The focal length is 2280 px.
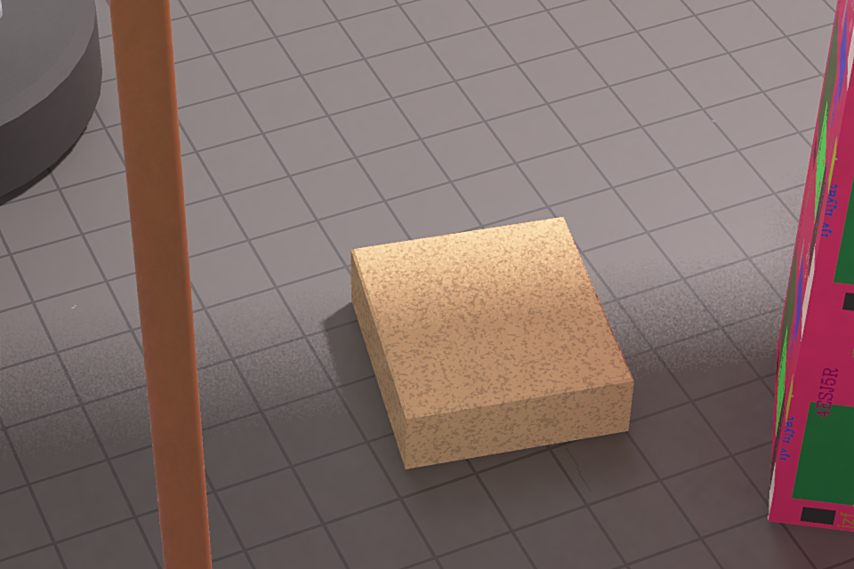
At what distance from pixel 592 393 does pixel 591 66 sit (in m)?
0.174

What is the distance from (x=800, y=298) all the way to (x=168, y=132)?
0.884 ft

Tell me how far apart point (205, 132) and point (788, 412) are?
0.240 meters

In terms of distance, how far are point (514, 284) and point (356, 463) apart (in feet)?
0.235

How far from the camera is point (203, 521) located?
449 mm

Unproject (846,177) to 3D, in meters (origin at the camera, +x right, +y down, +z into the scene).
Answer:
(0.100, -0.026, 0.545)

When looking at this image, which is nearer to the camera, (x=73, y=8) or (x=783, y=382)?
(x=783, y=382)

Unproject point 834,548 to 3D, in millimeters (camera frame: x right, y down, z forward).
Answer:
(112, 73, 627)

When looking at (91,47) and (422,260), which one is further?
(91,47)

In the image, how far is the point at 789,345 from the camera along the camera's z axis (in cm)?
62.7

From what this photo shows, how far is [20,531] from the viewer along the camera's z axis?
2.056 feet

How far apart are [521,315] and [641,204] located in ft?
0.289

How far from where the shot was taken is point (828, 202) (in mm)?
551

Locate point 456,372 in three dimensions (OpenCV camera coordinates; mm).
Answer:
(8, 25, 642)

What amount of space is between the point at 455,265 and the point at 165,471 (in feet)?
0.816

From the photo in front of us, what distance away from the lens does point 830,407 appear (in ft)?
1.964

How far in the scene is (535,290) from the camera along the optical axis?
26.27 inches

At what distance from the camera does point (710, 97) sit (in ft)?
2.524

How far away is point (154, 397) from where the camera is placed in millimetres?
423

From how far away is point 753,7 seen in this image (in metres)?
0.806
